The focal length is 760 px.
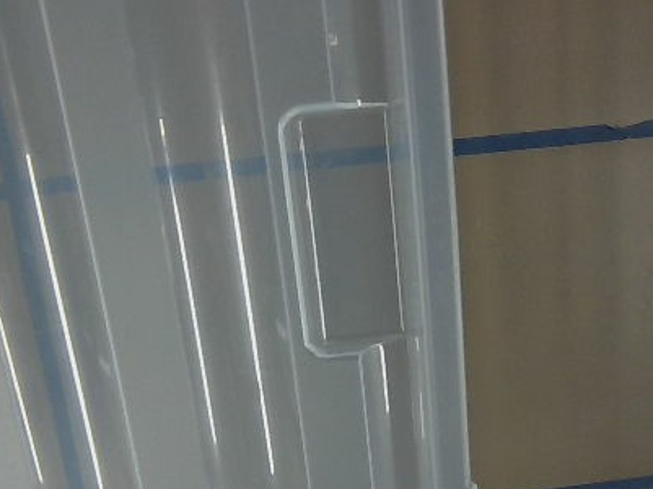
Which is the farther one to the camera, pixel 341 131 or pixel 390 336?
pixel 390 336

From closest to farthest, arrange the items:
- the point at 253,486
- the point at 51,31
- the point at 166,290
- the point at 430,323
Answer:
1. the point at 430,323
2. the point at 51,31
3. the point at 166,290
4. the point at 253,486

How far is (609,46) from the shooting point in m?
0.434

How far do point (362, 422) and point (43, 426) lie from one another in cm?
19.7

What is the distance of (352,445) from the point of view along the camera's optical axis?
1.585 feet

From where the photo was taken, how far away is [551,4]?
1.399ft

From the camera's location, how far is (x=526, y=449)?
493 millimetres

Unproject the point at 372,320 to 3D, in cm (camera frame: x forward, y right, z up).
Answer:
(46.3, 2.8, -4.7)

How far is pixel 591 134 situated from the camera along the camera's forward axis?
44.6cm

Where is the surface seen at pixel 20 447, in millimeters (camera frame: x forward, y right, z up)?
(466, -189, -125)

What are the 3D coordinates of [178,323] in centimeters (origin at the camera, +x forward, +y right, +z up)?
(45.5, -8.9, -4.7)

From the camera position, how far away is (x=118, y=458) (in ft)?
1.551

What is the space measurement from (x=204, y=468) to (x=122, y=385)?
75mm

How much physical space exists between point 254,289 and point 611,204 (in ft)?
0.727

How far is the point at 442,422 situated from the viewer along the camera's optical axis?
0.986ft

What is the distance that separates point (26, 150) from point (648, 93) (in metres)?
0.355

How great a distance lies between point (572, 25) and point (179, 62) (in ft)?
0.719

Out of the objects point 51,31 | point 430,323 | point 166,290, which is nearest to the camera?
point 430,323

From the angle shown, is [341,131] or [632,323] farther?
[632,323]

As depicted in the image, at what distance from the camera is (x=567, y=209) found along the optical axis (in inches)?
17.94

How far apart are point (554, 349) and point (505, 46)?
0.190m

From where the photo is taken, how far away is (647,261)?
0.467 metres
